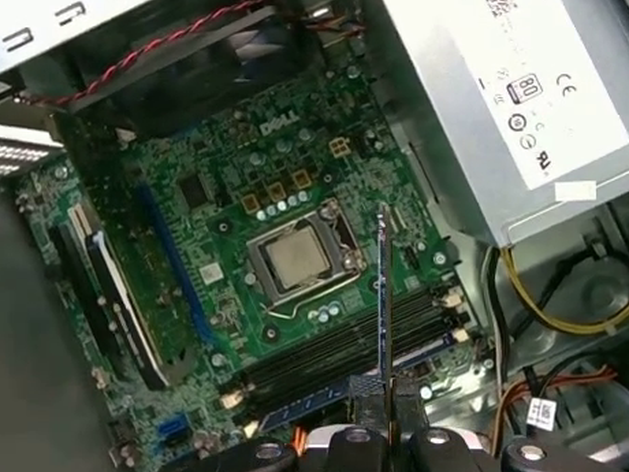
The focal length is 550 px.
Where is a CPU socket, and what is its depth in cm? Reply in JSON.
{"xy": [302, 260], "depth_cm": 34.3}
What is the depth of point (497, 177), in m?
0.204
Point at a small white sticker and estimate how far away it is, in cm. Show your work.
Position in the image: (574, 190)
Opposite edges: (556, 193), (597, 189)
Size in the image = sqrt((597 - 556)**2 + (193 - 189)**2) = 41 px
True size ~ 1.5 cm
Distance from the camera = focal length * true size / size in the image = 550 * 1.5 / 41 = 20.1 cm
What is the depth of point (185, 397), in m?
0.348
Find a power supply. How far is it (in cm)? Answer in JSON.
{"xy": [438, 8], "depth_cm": 20.8}
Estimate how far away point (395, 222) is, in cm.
34.6
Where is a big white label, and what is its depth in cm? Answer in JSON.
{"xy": [540, 78], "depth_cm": 20.4}
